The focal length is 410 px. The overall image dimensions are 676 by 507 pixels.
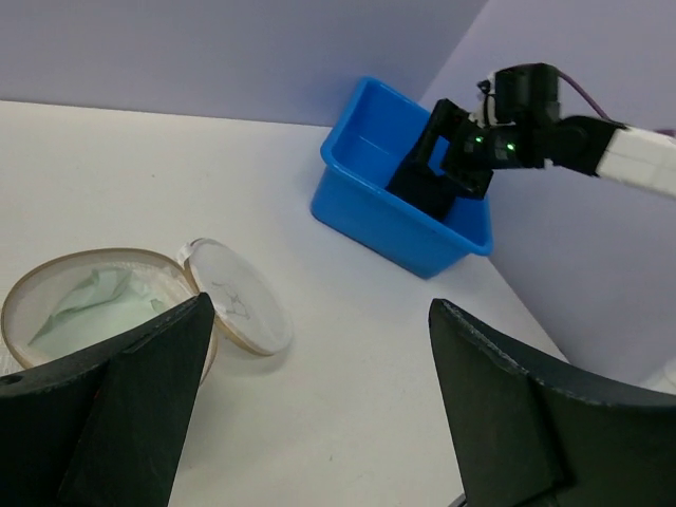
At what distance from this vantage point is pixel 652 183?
1.374 feet

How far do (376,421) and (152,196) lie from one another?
420 millimetres

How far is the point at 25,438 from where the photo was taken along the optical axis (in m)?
0.061

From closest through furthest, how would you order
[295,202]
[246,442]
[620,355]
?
[246,442]
[295,202]
[620,355]

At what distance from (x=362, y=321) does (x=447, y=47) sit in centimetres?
66.6

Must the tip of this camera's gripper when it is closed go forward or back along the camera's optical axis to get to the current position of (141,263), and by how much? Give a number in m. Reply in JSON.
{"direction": "forward", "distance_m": 0.221}

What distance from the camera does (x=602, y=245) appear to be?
753 millimetres

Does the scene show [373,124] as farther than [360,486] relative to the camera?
Yes

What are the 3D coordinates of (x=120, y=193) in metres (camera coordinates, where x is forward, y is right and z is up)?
(0.544, -0.285, 0.083)

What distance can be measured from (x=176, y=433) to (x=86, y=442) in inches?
1.75

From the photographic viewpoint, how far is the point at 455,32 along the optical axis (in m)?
0.880

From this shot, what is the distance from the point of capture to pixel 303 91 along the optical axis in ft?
2.669

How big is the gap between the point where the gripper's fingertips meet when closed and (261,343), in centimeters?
30.6

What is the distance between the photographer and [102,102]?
631 millimetres

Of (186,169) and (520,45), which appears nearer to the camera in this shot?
(186,169)

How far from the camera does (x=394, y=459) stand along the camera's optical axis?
19.21 inches

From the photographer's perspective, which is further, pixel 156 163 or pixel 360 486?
pixel 156 163

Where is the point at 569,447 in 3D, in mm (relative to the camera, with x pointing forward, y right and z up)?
(60, 34, -28)

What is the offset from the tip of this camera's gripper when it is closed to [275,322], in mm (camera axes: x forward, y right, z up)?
(361, -70, -64)

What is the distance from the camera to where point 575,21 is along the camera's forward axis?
0.735 metres

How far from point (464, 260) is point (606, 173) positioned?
401 mm

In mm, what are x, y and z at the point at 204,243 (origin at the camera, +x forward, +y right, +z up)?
(487, -155, 15)

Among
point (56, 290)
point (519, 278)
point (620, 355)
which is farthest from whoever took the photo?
point (519, 278)

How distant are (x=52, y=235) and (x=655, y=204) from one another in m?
0.886

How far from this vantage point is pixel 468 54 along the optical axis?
0.899 m

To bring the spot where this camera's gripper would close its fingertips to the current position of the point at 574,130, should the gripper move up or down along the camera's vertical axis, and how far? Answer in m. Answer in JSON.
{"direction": "up", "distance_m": 0.156}

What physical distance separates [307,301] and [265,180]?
241 mm
